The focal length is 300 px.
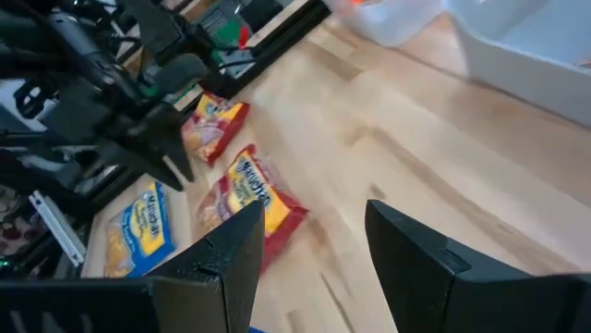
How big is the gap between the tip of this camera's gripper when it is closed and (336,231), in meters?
0.176

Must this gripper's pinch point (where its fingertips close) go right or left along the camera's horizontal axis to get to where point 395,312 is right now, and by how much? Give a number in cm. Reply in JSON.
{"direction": "right", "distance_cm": 1.8}

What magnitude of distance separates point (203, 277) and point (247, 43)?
681 mm

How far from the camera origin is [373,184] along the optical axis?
28.5cm

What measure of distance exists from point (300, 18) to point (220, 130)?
0.275 m

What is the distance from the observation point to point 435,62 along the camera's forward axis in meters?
0.333

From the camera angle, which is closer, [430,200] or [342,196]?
[430,200]

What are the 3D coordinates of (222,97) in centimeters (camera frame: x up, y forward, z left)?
(12.4, 55.9, 13.2)

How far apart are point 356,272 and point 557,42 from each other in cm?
26.5

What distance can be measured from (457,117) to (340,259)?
168mm

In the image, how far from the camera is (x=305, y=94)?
43.7cm

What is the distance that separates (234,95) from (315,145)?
267mm

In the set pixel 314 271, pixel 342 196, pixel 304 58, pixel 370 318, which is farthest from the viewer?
pixel 304 58

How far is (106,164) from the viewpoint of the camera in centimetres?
29.6

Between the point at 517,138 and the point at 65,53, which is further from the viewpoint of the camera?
the point at 65,53

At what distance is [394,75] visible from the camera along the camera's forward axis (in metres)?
0.357

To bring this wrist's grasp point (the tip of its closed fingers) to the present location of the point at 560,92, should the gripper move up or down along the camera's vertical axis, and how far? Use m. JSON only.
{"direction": "up", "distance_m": 0.068}

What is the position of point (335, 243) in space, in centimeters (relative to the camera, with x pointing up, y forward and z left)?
(-7.0, 27.1, -3.8)

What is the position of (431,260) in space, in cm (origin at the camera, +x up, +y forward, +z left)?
(-2.1, 6.6, -3.1)

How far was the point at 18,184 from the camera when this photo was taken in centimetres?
51.5

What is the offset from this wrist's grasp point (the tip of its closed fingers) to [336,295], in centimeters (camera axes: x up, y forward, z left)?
(-8.7, 13.4, -2.4)

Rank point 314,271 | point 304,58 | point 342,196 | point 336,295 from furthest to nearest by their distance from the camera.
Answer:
1. point 304,58
2. point 342,196
3. point 314,271
4. point 336,295

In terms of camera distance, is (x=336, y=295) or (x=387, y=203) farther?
(x=387, y=203)

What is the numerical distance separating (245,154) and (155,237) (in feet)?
0.563

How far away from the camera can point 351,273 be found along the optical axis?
248 mm

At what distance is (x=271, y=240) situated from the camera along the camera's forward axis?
282mm

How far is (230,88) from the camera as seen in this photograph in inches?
21.87
